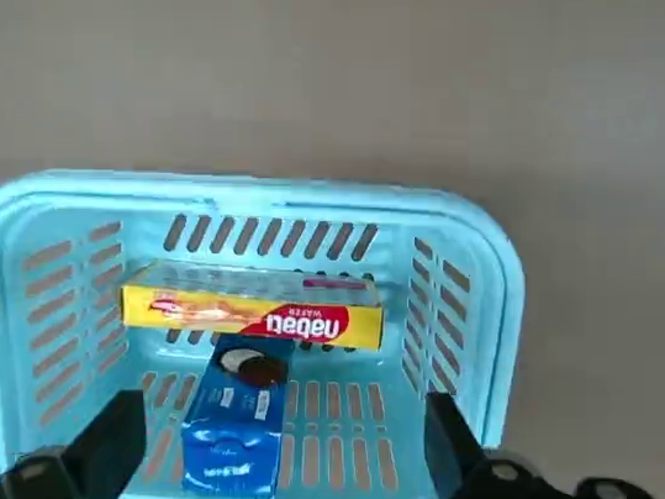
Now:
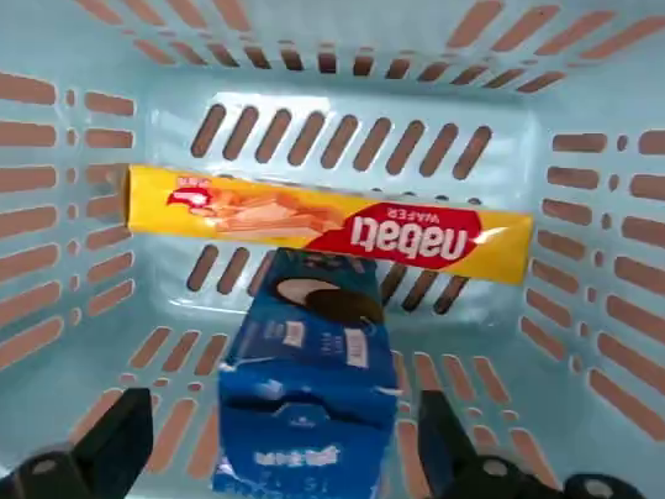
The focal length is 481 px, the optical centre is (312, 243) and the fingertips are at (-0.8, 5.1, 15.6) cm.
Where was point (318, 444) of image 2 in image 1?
[239, 463]
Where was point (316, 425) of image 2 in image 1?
[237, 453]
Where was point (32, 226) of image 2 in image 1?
[63, 330]
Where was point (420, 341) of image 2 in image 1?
[333, 373]
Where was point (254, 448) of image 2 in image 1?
[203, 467]
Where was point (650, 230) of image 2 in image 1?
[446, 323]
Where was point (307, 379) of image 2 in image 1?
[230, 428]
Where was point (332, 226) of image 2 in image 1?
[254, 321]
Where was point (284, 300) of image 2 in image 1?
[224, 369]
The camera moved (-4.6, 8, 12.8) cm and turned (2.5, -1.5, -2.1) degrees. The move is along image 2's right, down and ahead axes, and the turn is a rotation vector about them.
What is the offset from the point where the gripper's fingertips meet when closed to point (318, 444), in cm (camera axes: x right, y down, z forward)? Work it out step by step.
In image 1: (239, 463)
Lens distortion: small
With the camera's turn undone = (239, 463) rotated by (-2.5, 1.5, 2.1) degrees = (242, 485)
Parallax in x = 242 - 318 = -76 px
Pixels from centre = 242 - 312 = -70 px
Depth = (focal length * move right - pixels from centre * move ahead) / parallax = (481 * (-4.6) - (-70) * 12.8) / (-76) = (-2212.6 - (-896)) / (-76) = -1316.6 / (-76) = 17.3 cm
Right of the camera = (x - centre x) * depth / focal length = (318 - 312) * 17.3 / 481 = 0.2 cm
Down from the camera = (y - centre y) * depth / focal length = (444 - 243) * 17.3 / 481 = 7.2 cm
From the fingertips = (right, down, depth) - fingertips = (0.2, 7.2, 17.3) - (-0.8, 5.1, 15.6) = (1.0, 2.1, 1.7) cm
Is that point where the fingertips would close? no
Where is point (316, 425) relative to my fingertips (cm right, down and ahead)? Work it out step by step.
In image 1: (237, 453)
Lens distortion: small
With the camera's turn undone = (237, 453) rotated by (-2.5, 1.5, 2.1) degrees = (240, 475)
Parallax in x = 240 - 316 = -76 px
Pixels from centre = 240 - 312 = -72 px
Depth = (focal length * move right - pixels from centre * move ahead) / parallax = (481 * (-4.6) - (-72) * 12.8) / (-76) = (-2212.6 - (-921.6)) / (-76) = -1291 / (-76) = 17.0 cm
Right of the camera = (x - centre x) * depth / focal length = (316 - 312) * 17.0 / 481 = 0.1 cm
Down from the camera = (y - centre y) * depth / focal length = (425 - 243) * 17.0 / 481 = 6.4 cm
From the fingertips = (right, down, depth) - fingertips = (0.1, 6.4, 17.0) - (-0.8, 5.1, 15.6) = (0.9, 1.3, 1.4) cm
Is that point where the fingertips would close? maybe
